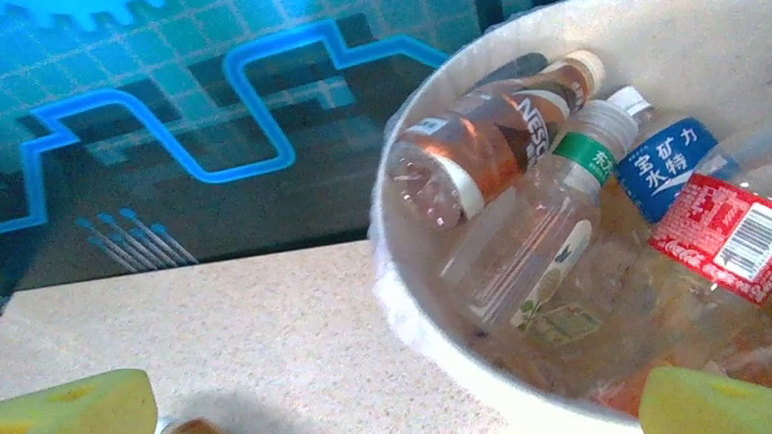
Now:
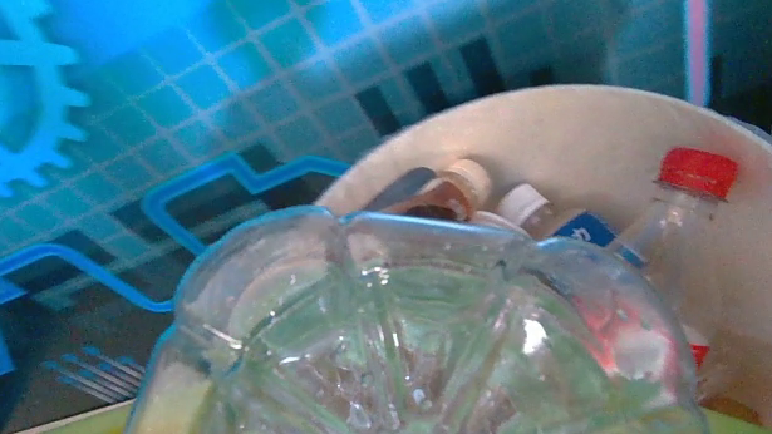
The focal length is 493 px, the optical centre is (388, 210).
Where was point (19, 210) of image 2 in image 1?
[97, 47]
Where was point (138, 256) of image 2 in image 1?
[203, 118]
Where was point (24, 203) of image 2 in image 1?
[104, 41]
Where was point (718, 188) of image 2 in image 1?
out of view
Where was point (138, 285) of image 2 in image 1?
[194, 150]
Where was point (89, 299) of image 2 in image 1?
[142, 157]
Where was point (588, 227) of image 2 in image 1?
[695, 129]
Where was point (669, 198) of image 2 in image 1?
out of view
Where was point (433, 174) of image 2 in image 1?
[549, 61]
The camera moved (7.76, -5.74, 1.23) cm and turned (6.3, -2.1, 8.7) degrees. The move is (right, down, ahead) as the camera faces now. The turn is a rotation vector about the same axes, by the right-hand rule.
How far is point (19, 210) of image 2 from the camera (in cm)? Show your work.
Match in image 1: (97, 47)
Lens distortion: small
Corrected for the turn = (97, 47) rotated by (-6.3, 2.1, -8.7) degrees = (111, 150)
Disparity in x = 111 - 19 = 92 px
Pixels from centre = 111 - 388 = -277 px
Depth = (focal length * move right - pixels from centre * move ahead) / disparity = (493 * 7.76 - (-277) * 1.23) / 92 = (3825.68 - (-340.71)) / 92 = 4166.39 / 92 = 45.3 cm
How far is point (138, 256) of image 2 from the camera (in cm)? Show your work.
Match in image 1: (203, 118)
Lens distortion: small
Corrected for the turn = (203, 118) rotated by (-6.3, 2.1, -8.7) degrees = (218, 201)
Disparity in x = 218 - 138 = 80 px
Pixels from centre = 218 - 388 = -170 px
Depth = (focal length * move right - pixels from centre * move ahead) / disparity = (493 * 7.76 - (-170) * 1.23) / 80 = (3825.68 - (-209.1)) / 80 = 4034.78 / 80 = 50.4 cm
